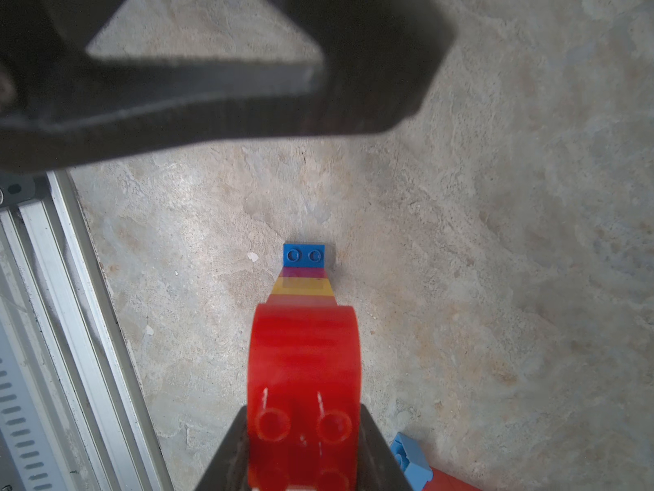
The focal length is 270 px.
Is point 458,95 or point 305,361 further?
point 458,95

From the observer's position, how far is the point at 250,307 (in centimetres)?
22.9

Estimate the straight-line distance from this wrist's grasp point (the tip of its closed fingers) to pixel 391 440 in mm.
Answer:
204

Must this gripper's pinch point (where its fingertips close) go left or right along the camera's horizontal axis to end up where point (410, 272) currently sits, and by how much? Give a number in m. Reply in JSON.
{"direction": "right", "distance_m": 0.077}

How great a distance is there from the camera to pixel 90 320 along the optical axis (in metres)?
0.223

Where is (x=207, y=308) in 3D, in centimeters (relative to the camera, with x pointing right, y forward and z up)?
(-10.4, 22.7, -5.1)

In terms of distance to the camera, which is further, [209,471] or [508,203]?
[508,203]

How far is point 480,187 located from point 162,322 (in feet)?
0.934

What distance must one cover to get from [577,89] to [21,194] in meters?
0.435

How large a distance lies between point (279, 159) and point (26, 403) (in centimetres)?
30.9

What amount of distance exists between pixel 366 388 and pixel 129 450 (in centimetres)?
22.8

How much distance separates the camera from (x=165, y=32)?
0.205 m

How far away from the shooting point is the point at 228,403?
0.775 ft

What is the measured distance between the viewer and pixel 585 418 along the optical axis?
262mm

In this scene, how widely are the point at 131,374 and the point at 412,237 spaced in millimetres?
272

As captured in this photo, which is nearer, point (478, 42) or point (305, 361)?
point (305, 361)

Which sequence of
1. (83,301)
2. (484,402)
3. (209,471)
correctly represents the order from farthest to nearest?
(484,402)
(83,301)
(209,471)

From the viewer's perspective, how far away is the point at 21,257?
21.0 cm

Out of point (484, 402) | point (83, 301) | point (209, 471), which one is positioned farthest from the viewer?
point (484, 402)

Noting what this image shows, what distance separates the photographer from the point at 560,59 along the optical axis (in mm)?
229

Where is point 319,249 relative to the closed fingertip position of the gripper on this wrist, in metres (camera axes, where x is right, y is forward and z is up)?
(0.002, 0.123, 0.051)

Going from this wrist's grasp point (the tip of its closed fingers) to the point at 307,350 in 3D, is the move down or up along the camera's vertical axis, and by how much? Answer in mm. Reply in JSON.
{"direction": "up", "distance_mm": 28}

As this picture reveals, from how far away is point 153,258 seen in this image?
0.722 feet

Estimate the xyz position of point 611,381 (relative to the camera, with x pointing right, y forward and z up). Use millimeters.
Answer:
(246, 260, -111)

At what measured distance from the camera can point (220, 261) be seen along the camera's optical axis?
0.734ft

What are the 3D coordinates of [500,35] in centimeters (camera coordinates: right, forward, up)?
(12.6, 22.4, 14.3)

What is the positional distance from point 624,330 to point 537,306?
3.07 inches
